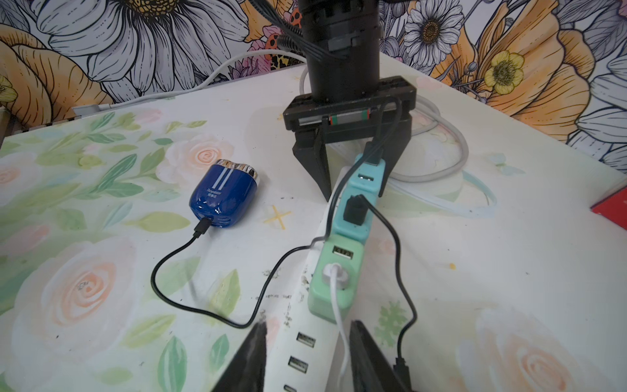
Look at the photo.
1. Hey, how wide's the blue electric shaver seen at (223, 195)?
5.2 centimetres
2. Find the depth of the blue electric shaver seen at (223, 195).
21.1 centimetres
